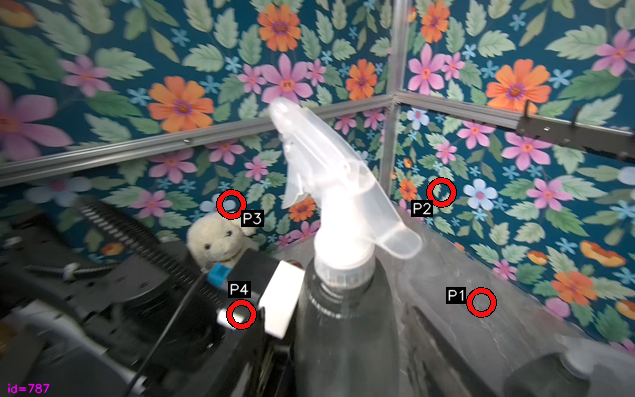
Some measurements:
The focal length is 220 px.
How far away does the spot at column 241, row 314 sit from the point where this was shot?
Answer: About 14.0 cm
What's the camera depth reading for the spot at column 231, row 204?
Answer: About 63.8 cm
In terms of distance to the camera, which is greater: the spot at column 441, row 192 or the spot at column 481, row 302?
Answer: The spot at column 441, row 192
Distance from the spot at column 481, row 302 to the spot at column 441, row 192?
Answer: About 31.4 cm
